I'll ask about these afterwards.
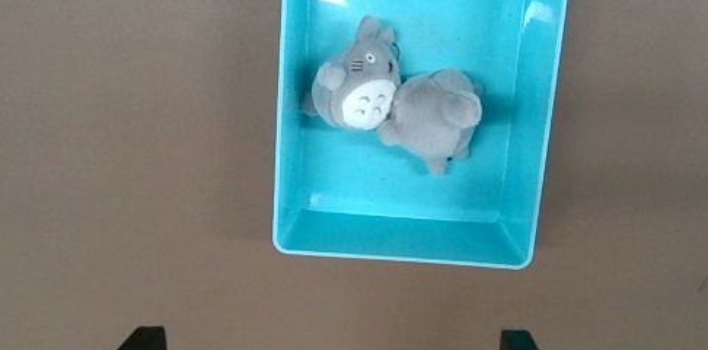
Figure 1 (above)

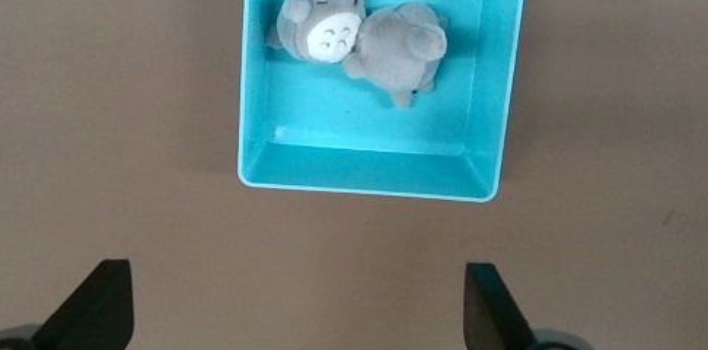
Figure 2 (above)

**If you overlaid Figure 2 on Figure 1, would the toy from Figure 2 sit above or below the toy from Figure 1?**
Above

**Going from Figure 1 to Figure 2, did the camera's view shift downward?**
Yes

